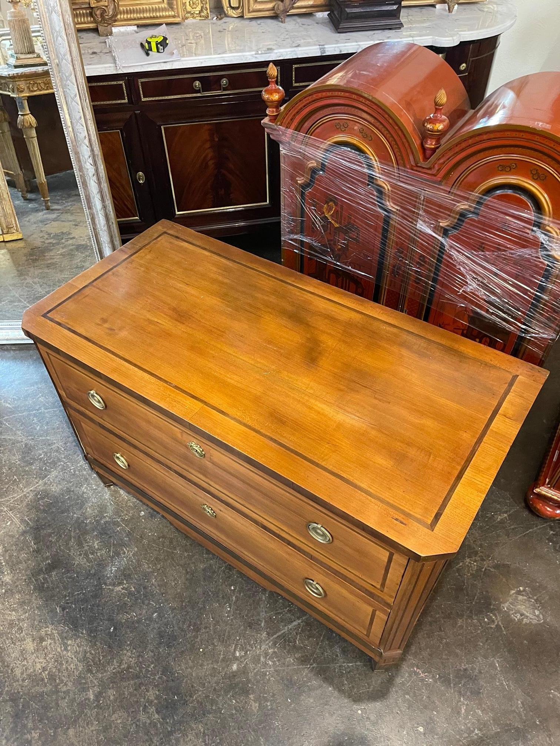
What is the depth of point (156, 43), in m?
2.06
